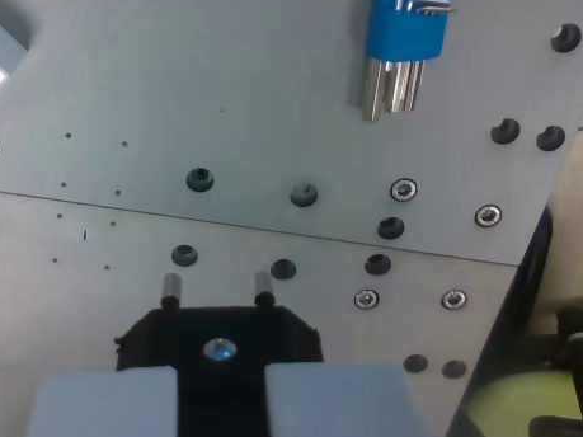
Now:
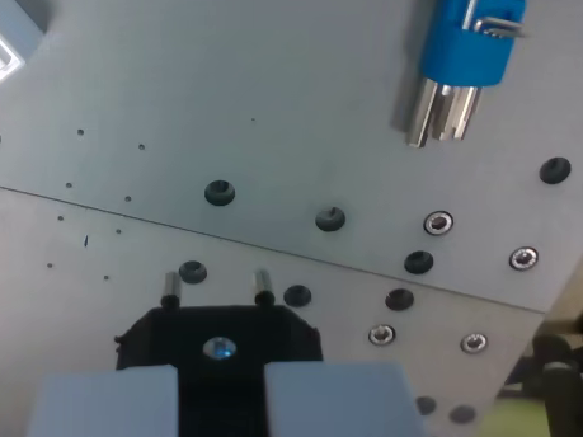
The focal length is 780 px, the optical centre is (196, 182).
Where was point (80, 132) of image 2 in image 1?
[68, 136]
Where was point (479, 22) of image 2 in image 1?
[410, 2]
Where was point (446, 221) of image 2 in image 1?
[411, 188]
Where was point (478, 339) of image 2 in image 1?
[457, 296]
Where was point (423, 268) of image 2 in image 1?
[396, 233]
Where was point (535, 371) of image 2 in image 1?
[561, 344]
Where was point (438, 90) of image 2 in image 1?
[383, 67]
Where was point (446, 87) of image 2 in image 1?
[389, 63]
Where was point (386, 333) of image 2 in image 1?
[370, 297]
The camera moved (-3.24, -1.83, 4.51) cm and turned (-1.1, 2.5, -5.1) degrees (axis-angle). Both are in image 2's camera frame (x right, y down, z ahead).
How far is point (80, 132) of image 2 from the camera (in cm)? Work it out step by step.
Same point in image 1: (68, 136)
Lens distortion: small
Corrected for the turn = (68, 136) rotated by (1.1, -2.5, 5.1) degrees = (38, 108)
Disparity in x = 38 − 80 = -42 px
Pixels from centre = 38 − 196 = -158 px
Depth = (focal length × move right − pixels from centre × move ahead) ÷ disparity = (780 × (-3.24) − (-158) × 4.51) ÷ (-42) = (-2527.2 − (-712.58)) ÷ (-42) = -1814.62 ÷ (-42) = 43.2 cm
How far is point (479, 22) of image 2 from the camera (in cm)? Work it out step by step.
Same point in image 1: (410, 2)
Lens distortion: small
Corrected for the turn = (410, 2) rotated by (1.1, -2.5, 5.1) degrees = (390, 6)
Disparity in x = 390 − 479 = -89 px
Pixels from centre = 390 − 196 = 194 px
Depth = (focal length × move right − pixels from centre × move ahead) ÷ disparity = (780 × (-3.24) − 194 × 4.51) ÷ (-89) = (-2527.2 − 874.94) ÷ (-89) = -3402.14 ÷ (-89) = 38.2 cm
